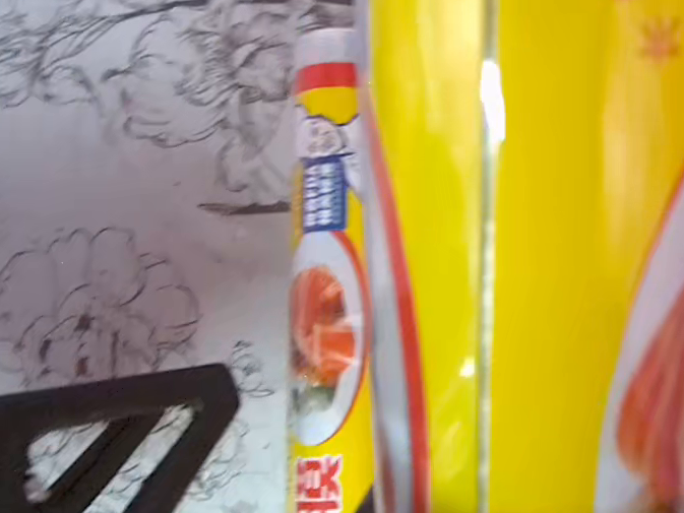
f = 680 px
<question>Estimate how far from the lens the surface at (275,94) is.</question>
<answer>Roughly 32.6 centimeters</answer>
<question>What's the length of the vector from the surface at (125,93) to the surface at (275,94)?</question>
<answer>Roughly 7.4 centimeters</answer>
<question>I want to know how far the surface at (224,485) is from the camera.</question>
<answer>Roughly 31.5 centimeters</answer>
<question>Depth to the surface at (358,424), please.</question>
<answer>Roughly 25.6 centimeters</answer>
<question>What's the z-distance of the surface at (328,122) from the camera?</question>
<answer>Roughly 27.2 centimeters</answer>
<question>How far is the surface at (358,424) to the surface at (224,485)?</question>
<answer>Roughly 8.2 centimeters</answer>
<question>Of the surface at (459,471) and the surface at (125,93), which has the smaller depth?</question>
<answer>The surface at (459,471)</answer>
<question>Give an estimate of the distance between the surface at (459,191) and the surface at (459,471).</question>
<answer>Roughly 2.5 centimeters</answer>
